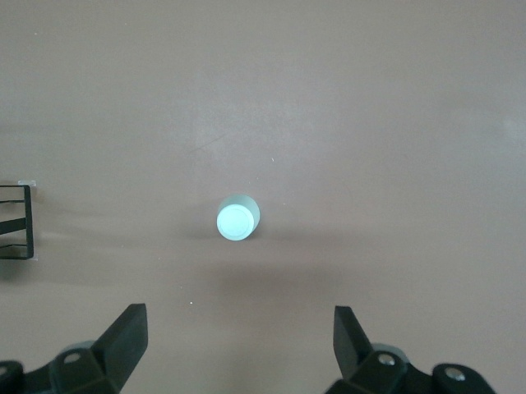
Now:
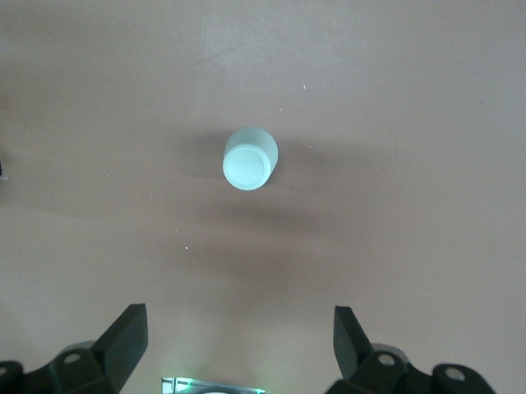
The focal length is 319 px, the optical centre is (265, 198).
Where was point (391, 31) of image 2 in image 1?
[329, 115]
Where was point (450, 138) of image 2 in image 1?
[390, 184]
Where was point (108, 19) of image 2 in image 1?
[124, 128]
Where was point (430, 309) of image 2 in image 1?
[412, 333]
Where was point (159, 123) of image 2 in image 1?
[163, 199]
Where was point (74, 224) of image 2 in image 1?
[92, 293]
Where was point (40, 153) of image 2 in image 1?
[66, 234]
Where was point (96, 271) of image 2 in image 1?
hidden
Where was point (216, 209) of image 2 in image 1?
[214, 265]
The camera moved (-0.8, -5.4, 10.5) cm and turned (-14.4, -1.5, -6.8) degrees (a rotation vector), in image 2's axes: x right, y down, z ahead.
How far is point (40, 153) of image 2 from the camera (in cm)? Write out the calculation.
Match in image 1: (66, 234)
Lens distortion: small
Without the rotation = (66, 234) rotated by (14.4, 1.5, 6.8) degrees = (77, 130)
Shift in x = 77 - 40 = 37 px
Pixels from centre = 77 - 265 = -188 px
Depth = (focal length * move right - pixels from centre * move ahead) / shift = (319 * (-0.8) - (-188) * 10.5) / 37 = (-255.2 - (-1974)) / 37 = 1718.8 / 37 = 46.5 cm
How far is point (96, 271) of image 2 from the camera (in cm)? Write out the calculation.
Match in image 1: hidden, so can't triangulate
Depth: about 52.4 cm
